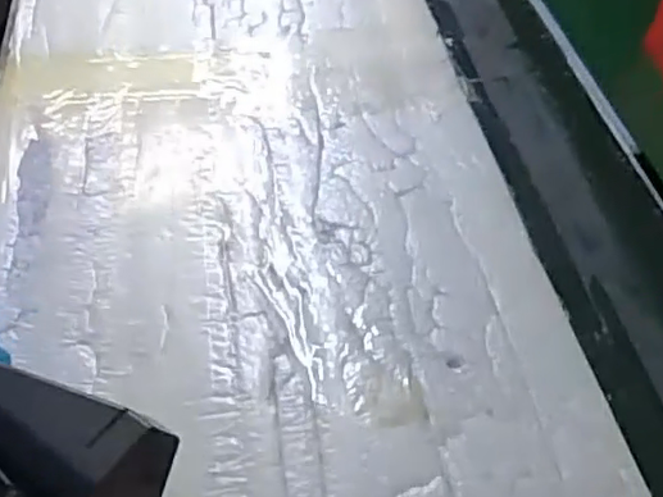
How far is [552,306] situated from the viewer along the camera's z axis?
1.308 ft

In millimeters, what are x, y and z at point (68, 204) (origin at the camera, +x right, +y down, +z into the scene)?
(-149, -25, 433)

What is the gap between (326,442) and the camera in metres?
0.337

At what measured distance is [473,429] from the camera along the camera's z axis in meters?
0.345

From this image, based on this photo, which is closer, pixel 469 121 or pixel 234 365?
pixel 234 365

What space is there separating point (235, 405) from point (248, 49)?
292 millimetres

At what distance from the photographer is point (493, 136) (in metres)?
0.485

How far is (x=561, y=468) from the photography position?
33.5cm

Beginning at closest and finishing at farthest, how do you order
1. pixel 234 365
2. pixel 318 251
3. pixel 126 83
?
pixel 234 365 < pixel 318 251 < pixel 126 83

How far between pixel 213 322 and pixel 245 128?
0.154m

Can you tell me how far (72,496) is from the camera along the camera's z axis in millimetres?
202

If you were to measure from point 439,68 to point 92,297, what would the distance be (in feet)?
0.917

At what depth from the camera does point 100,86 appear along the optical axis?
0.510 metres

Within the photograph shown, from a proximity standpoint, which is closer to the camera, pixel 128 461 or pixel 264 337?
pixel 128 461

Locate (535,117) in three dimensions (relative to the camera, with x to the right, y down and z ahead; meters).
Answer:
(0.128, -0.083, 0.500)

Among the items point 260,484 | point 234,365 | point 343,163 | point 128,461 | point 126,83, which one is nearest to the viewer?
point 128,461

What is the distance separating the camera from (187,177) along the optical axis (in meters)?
0.452

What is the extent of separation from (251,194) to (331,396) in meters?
0.140

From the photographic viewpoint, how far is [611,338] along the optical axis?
0.383 meters

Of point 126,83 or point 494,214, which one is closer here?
point 494,214

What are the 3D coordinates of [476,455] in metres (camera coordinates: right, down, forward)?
(0.062, 0.089, 0.337)

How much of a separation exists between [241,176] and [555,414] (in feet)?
0.710

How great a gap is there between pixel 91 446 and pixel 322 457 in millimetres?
142
